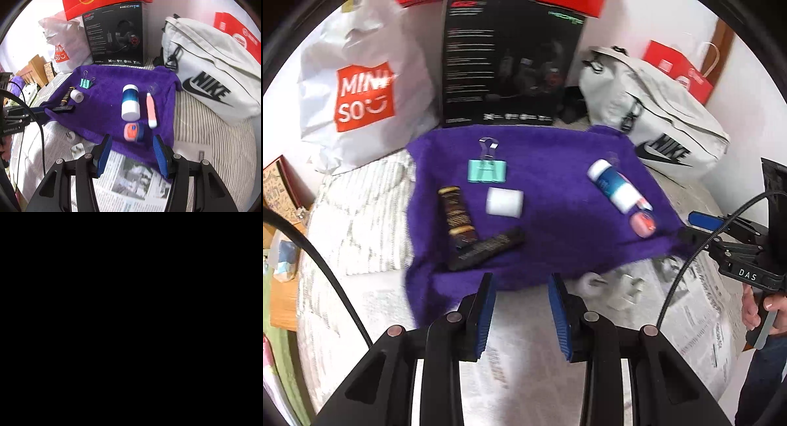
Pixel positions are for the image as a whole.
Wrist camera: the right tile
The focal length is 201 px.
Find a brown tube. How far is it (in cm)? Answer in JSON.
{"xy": [456, 213], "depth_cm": 19.8}
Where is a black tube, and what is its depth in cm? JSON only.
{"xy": [489, 249], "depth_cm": 18.0}
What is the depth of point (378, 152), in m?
0.22
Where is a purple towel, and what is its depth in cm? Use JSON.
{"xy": [558, 236], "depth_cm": 21.5}
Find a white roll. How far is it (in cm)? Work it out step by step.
Pixel: (506, 202)
Edges: (486, 200), (523, 205)
Apparent span = sqrt((523 - 486)^2 + (205 - 200)^2) = 37 px
Real span: about 3.7 cm
Distance = focal length * real span / apparent span = 201 * 3.7 / 37 = 20.1 cm
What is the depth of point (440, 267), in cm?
15.0
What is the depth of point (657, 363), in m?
0.05
